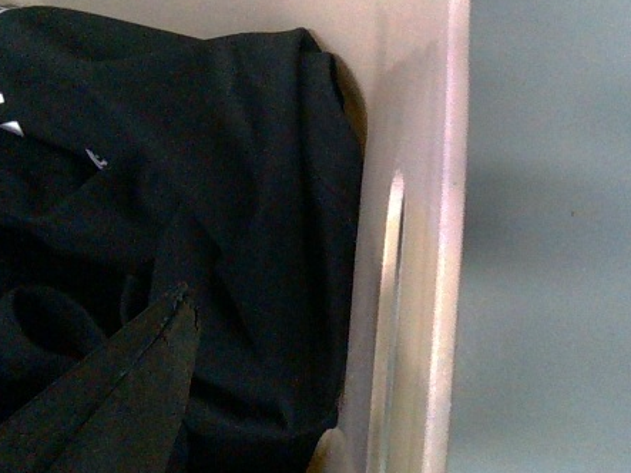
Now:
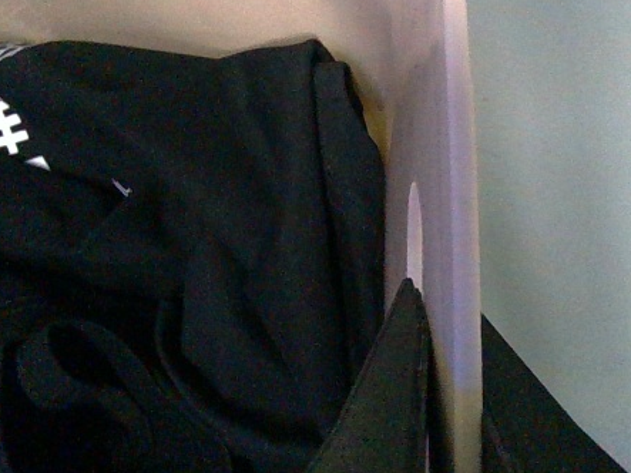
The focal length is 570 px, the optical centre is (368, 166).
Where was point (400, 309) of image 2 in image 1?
on the gripper
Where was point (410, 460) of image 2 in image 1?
on the gripper
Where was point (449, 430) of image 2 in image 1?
on the gripper
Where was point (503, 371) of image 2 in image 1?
on the gripper
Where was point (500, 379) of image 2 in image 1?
on the gripper
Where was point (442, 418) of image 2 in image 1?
on the gripper
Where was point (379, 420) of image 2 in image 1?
on the gripper
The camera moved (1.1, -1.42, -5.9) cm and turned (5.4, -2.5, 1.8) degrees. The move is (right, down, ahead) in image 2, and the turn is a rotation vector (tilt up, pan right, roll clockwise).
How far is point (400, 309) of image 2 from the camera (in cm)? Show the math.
Same point in image 1: it moves with the camera, so can't triangulate
Estimated depth ≈ 8.6 cm
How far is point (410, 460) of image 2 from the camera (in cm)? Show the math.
Same point in image 1: it moves with the camera, so can't triangulate
Estimated depth ≈ 6.2 cm
